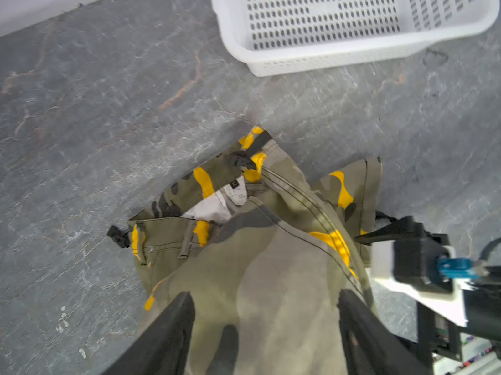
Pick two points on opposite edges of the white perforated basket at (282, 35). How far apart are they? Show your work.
Actual size ≈ 29.2 cm
Edges: (221, 38), (454, 38)
Size in the image = 454 − 221 = 233 px
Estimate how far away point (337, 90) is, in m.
0.36
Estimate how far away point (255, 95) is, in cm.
35.1
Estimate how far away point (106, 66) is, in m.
0.34
